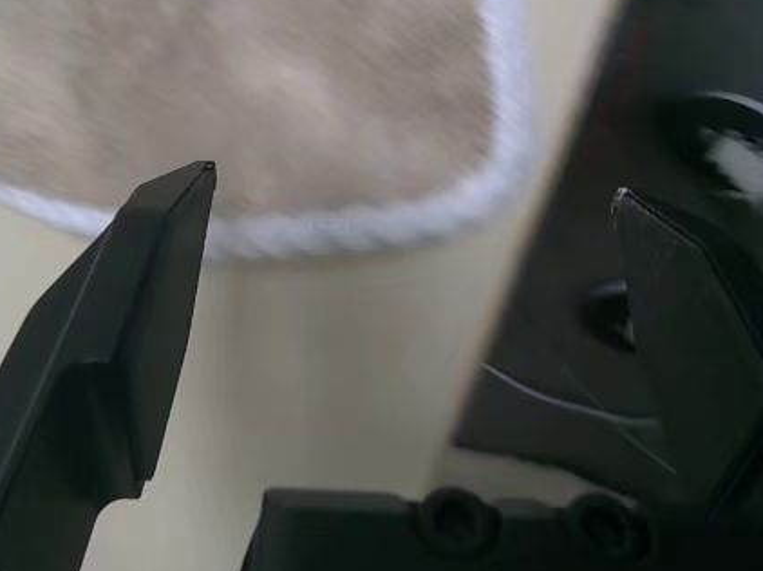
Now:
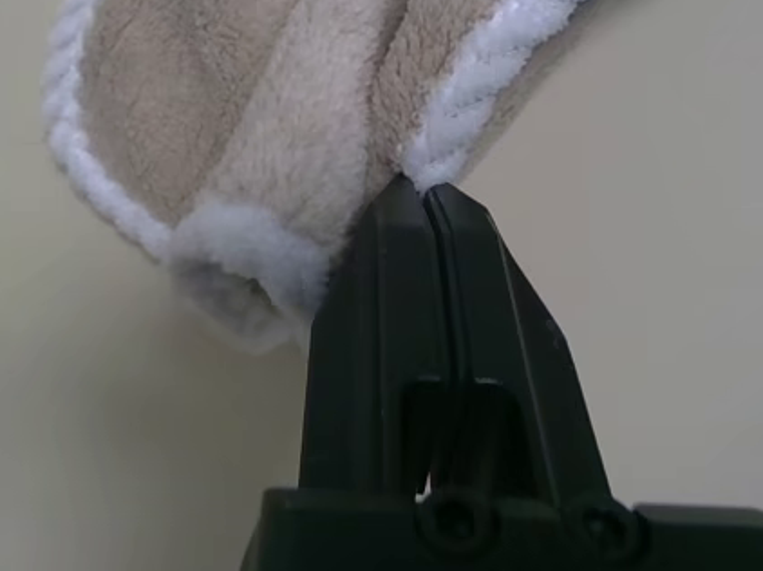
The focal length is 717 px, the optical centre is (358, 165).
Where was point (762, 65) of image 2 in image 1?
out of view
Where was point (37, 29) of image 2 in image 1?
out of view
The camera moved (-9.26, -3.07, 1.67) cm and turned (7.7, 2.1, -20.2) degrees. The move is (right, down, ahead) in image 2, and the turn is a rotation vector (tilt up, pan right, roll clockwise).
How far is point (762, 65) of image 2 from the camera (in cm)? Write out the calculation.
In image 1: out of view, so can't triangulate
Depth ≈ 14.6 cm
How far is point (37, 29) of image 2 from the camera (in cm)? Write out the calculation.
In image 1: out of view, so can't triangulate
Depth ≈ 18.0 cm
